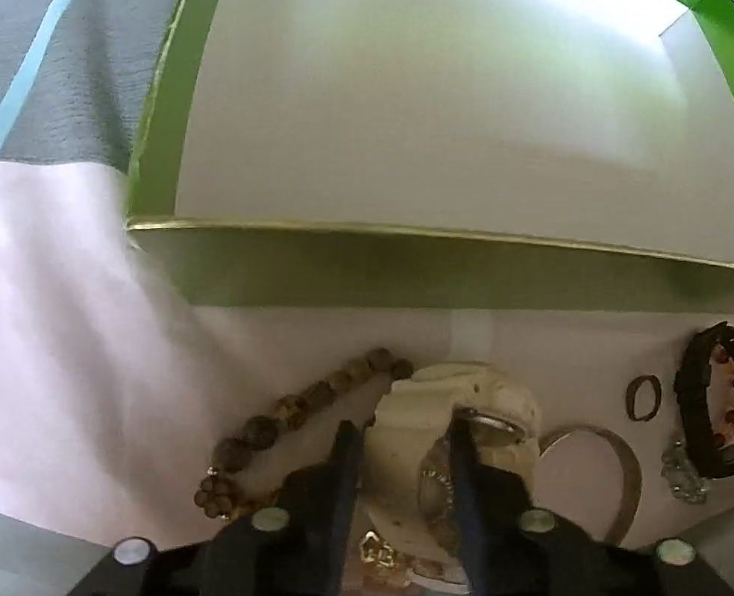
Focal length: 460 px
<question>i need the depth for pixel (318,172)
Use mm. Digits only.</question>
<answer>163</answer>
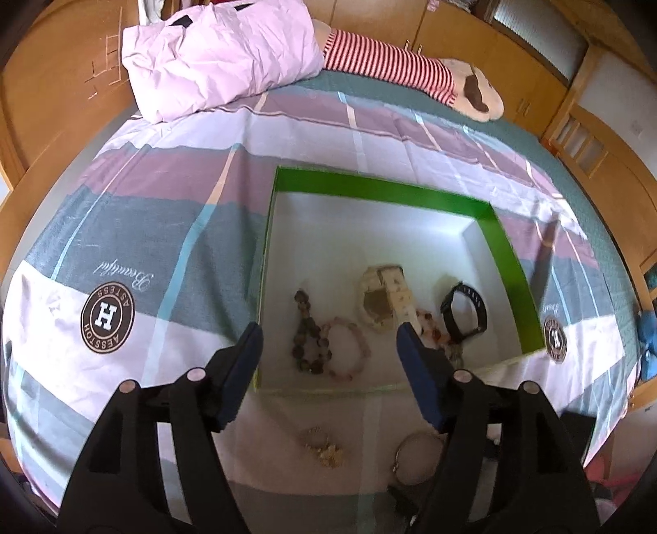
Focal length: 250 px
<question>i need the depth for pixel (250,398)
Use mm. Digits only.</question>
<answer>185</answer>
